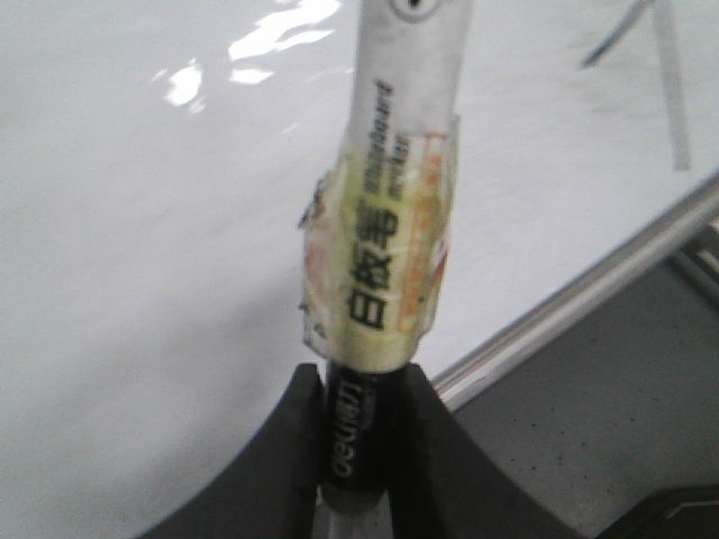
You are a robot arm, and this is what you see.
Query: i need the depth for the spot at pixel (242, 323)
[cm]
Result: 19.7 cm
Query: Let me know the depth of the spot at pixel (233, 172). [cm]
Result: 17.8 cm
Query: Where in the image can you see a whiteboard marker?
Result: (382, 247)
